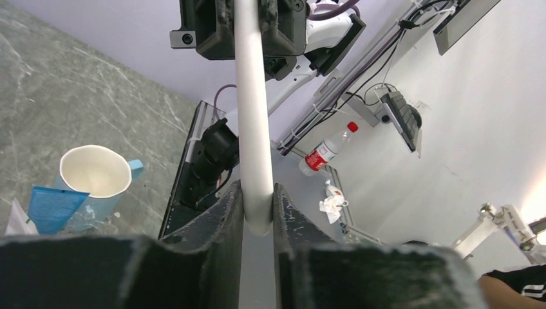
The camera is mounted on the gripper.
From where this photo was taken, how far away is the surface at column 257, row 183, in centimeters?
13.2cm
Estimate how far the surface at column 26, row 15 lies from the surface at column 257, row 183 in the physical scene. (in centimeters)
80.2cm
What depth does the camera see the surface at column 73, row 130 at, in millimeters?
500mm
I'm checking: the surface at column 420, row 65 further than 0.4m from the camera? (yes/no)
yes
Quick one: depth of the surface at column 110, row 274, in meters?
0.031m
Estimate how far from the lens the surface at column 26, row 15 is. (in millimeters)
619mm
